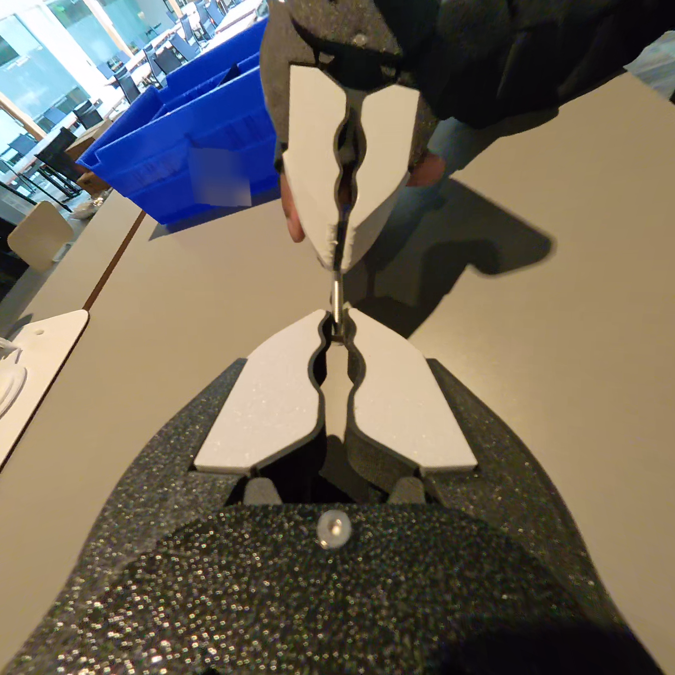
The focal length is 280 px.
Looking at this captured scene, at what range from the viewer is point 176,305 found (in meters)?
0.29

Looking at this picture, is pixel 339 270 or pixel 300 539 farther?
pixel 339 270

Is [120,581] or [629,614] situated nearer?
[120,581]

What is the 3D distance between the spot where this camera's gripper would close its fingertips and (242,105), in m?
0.26

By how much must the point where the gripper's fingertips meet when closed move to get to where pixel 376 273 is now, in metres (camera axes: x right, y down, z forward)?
(0.030, -0.040, 0.074)

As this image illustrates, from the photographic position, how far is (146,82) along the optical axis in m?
4.49

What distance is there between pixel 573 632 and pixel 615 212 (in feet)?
0.74

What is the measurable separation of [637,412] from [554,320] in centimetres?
5.4

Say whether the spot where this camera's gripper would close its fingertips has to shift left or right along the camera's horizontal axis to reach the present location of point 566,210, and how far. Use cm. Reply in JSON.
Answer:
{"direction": "right", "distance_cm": 15.1}

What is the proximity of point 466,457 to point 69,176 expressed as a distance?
3.35m

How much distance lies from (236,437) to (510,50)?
1.082ft

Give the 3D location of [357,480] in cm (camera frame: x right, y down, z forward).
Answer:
(1.1, 7.6, 14.9)

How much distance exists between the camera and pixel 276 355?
0.323 ft

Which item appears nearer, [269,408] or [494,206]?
[269,408]

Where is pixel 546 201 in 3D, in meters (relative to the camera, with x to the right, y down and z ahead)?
(0.144, -0.094, 0.195)

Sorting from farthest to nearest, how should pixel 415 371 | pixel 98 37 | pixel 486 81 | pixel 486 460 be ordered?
pixel 98 37, pixel 486 81, pixel 415 371, pixel 486 460

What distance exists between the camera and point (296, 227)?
15.9 cm

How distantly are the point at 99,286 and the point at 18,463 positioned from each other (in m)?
0.23

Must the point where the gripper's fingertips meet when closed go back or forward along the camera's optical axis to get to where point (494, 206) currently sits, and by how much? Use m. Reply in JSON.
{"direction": "forward", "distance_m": 0.066}

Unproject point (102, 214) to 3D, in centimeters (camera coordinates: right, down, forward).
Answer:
(-44.5, -23.3, 53.6)

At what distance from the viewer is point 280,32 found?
0.425 ft

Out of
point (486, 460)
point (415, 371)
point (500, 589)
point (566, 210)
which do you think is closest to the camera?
point (500, 589)

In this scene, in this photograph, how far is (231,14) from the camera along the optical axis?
13.698ft

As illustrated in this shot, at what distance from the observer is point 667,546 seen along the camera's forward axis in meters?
0.10

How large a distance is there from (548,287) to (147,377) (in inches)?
12.28

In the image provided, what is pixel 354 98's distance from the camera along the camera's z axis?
14.8 cm

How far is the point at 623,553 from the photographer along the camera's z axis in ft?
0.34
